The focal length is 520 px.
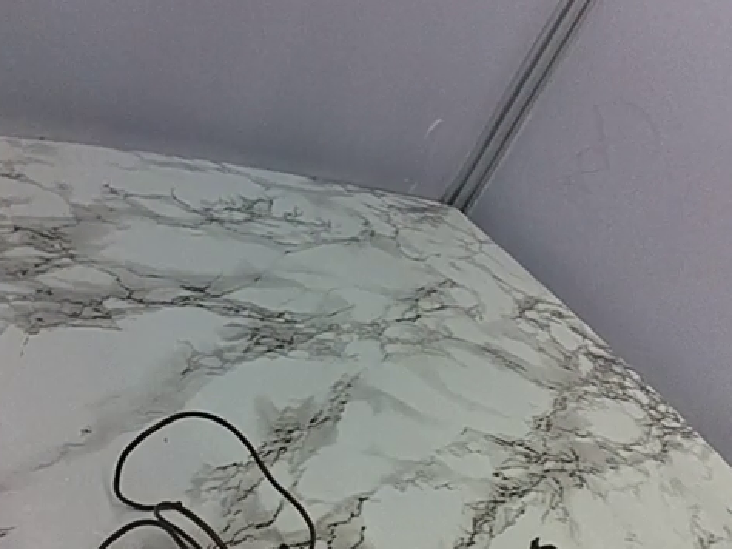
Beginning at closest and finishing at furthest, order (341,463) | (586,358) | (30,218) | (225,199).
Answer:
(341,463) < (30,218) < (225,199) < (586,358)

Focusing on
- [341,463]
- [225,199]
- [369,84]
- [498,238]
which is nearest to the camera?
[341,463]

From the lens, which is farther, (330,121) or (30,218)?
(330,121)

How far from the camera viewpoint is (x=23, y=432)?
0.165m

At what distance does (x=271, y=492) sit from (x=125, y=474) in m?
0.060

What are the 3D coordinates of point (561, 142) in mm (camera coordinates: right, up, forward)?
(255, 177, 639)

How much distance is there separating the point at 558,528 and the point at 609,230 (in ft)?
1.434

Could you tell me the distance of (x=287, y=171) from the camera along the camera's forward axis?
1.835 ft

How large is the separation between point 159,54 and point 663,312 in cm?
58.6

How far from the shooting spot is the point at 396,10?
496mm

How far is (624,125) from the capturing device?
0.575m

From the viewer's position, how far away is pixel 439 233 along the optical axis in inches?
22.32

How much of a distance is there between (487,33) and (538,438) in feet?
1.584

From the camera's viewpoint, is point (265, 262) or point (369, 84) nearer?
point (265, 262)

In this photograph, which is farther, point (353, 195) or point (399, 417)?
point (353, 195)

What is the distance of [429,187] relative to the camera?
70.0 cm

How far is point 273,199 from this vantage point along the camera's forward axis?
17.56 inches

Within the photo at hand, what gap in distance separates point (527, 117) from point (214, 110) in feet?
1.403

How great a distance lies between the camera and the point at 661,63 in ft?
1.759

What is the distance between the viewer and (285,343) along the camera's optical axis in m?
0.288

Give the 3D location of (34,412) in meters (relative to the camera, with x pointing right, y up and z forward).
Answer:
(-0.134, -0.053, 0.175)

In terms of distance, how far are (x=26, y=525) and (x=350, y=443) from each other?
0.501 ft

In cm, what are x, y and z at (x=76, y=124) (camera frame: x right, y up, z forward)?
(-25.1, 13.1, 39.2)
